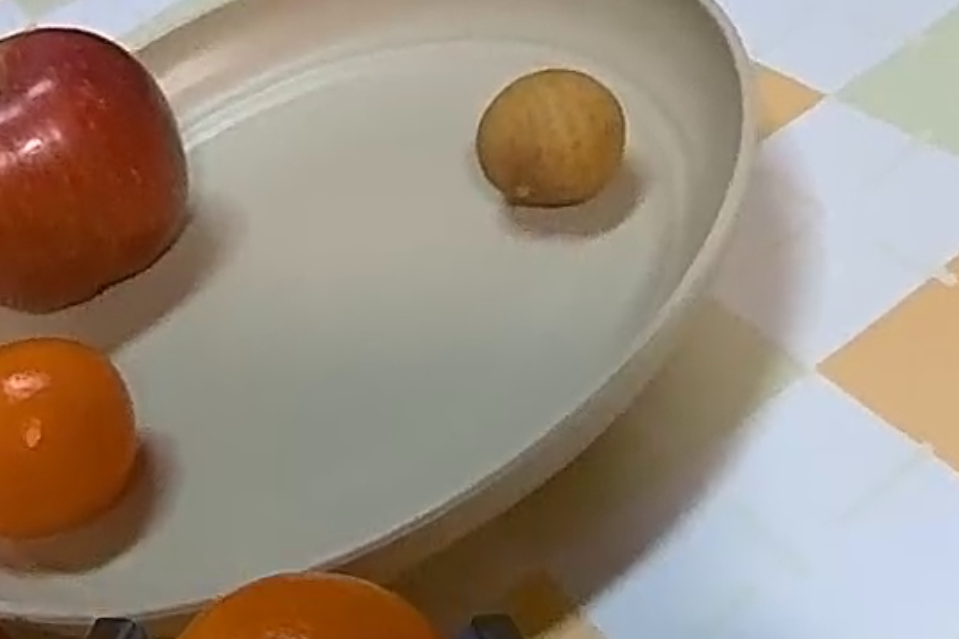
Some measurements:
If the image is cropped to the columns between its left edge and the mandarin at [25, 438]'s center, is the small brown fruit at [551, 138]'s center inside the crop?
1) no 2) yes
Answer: 1
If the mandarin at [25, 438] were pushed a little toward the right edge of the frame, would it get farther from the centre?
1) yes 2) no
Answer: 2
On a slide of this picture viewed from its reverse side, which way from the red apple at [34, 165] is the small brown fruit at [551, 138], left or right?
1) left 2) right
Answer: 1
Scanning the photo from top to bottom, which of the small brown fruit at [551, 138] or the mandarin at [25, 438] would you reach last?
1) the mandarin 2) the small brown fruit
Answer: 1
